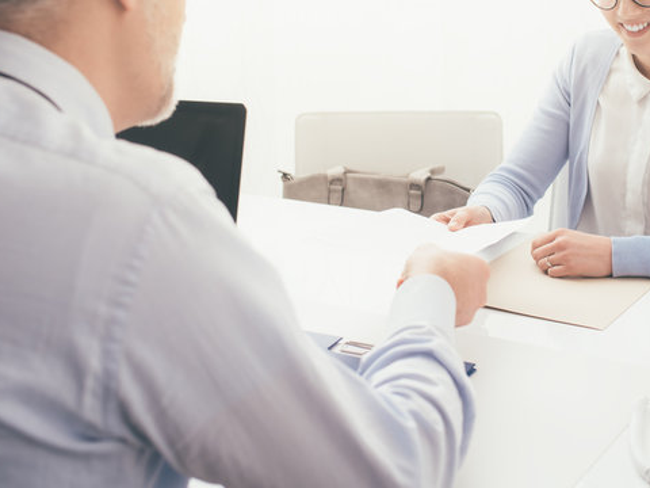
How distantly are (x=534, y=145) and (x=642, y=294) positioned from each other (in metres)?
0.62

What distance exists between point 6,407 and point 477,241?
0.81 meters

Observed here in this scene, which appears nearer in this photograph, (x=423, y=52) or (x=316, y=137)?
(x=316, y=137)

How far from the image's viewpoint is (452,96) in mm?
2615

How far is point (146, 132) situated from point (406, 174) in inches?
32.2

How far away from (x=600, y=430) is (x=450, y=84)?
2140 millimetres

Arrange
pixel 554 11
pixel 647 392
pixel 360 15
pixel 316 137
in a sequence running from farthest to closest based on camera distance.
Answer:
pixel 360 15 → pixel 554 11 → pixel 316 137 → pixel 647 392

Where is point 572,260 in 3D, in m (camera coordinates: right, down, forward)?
(0.38, 0.03, 1.02)

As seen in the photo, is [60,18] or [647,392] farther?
[647,392]

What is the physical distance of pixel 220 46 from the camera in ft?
8.76

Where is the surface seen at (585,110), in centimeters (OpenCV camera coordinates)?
(57, -29, 146)

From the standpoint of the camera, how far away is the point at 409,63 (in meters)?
2.66

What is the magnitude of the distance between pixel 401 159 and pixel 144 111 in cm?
113

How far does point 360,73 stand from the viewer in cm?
276

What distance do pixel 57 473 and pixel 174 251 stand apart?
15 cm

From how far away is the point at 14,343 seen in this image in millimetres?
385

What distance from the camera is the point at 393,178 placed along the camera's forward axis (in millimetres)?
1550

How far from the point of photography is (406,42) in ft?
8.68

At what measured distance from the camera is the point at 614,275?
1.03m

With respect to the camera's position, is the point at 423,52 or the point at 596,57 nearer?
the point at 596,57

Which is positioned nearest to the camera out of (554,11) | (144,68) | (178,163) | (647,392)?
(178,163)

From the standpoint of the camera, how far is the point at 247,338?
40cm

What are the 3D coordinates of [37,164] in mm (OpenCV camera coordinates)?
(-159, -44, 397)
